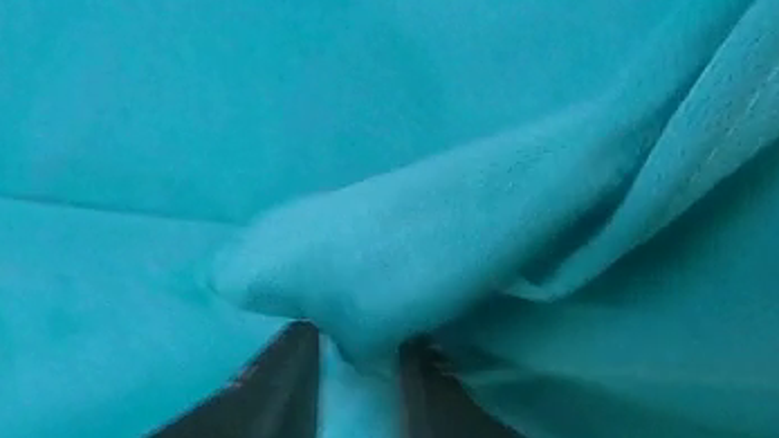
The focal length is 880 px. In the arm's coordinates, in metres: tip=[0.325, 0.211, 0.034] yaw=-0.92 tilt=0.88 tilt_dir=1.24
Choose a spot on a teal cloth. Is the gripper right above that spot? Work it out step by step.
Teal cloth: at (638, 52)
Where the gripper would land: (374, 347)
Gap right in the picture ~ 0.042 m
Gap up in the picture ~ 0.050 m
Picture right, in the arm's axes = (cos(yaw), sin(yaw)) = (cos(-0.92), sin(-0.92)) = (0.606, -0.796)
Picture up, in the arm's axes = (-sin(yaw), cos(yaw)) = (0.796, 0.606)
Move = gap right * picture right + gap up * picture up = 0.042 * (0.606, -0.796) + 0.050 * (0.796, 0.606) = (0.065, -0.003) m
Goal = tip + move = (0.325, 0.211) + (0.065, -0.003) = (0.390, 0.208) m
Distance to move = sqrt(0.065**2 + (-0.003)**2) = 0.065 m
Lined up (within 0.02 m)? 0.065 >= 0.02, so no
